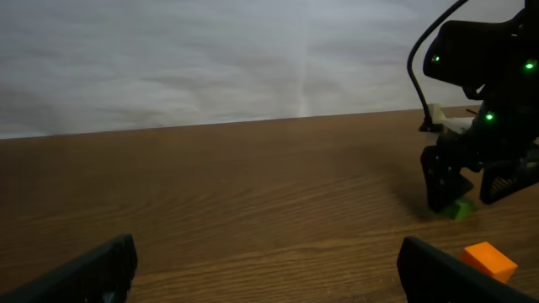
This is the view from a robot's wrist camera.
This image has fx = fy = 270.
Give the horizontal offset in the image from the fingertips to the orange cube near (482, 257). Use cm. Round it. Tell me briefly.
About 18 cm right, I think.
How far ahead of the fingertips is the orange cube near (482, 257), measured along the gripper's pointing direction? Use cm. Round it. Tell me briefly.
About 10 cm, forward only.
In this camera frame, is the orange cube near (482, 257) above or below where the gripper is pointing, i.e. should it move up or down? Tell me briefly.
That's a move down.
